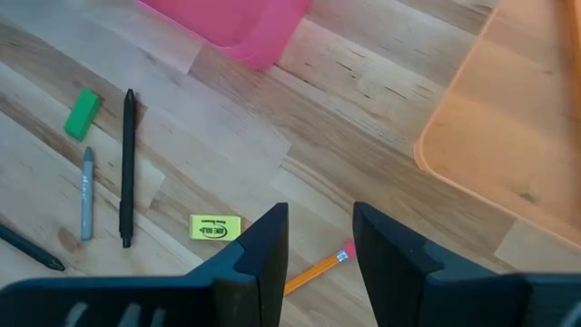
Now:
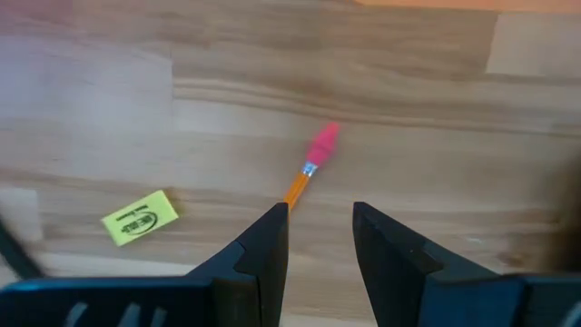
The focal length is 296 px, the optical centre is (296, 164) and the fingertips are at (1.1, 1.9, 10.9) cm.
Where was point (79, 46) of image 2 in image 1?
[245, 112]
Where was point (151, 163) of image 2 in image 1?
[243, 197]
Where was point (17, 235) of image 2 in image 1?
[136, 196]
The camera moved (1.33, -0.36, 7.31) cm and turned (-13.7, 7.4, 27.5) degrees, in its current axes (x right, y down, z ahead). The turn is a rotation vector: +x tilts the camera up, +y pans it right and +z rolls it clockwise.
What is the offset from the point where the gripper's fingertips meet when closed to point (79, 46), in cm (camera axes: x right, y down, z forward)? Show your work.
Match in image 1: (245, 112)
Lens distortion: small
With the camera's turn undone = (245, 112) rotated by (13.7, -7.4, -27.5) degrees = (163, 77)
Shift in x = 163 − 79 = 84 px
Pixels from centre = 163 − 296 = -133 px
Depth = (focal length × move right − pixels from centre × move ahead) ÷ shift = (296 × 1.33 − (-133) × 7.31) ÷ 84 = (393.68 − (-972.23)) ÷ 84 = 1365.91 ÷ 84 = 16.3 cm
Right of the camera ≈ -12.2 cm
Down from the camera ≈ -6.6 cm
Offset = (right, down, depth) − fingertips = (-12.2, -6.6, 16.3) − (1.1, 1.9, 10.9) = (-13.3, -8.5, 5.4) cm
Would closing now pinch that exact spot? no
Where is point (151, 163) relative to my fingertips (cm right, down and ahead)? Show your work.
Match in image 1: (243, 197)
Lens distortion: small
With the camera's turn undone = (243, 197) rotated by (13.7, -7.4, -27.5) degrees = (209, 159)
Shift in x = 209 − 151 = 58 px
Pixels from centre = 209 − 296 = -87 px
Depth = (focal length × move right − pixels from centre × move ahead) ÷ shift = (296 × 1.33 − (-87) × 7.31) ÷ 58 = (393.68 − (-635.97)) ÷ 58 = 1029.65 ÷ 58 = 17.8 cm
Right of the camera = (x − centre x) × depth ÷ focal length = (151 − 296) × 17.8 ÷ 296 = -8.7 cm
Down from the camera = (y − centre y) × depth ÷ focal length = (163 − 164) × 17.8 ÷ 296 = -0.1 cm
Offset = (right, down, depth) − fingertips = (-8.7, -0.1, 17.8) − (1.1, 1.9, 10.9) = (-9.8, -2.0, 6.9) cm
Would closing now pinch that exact spot? no
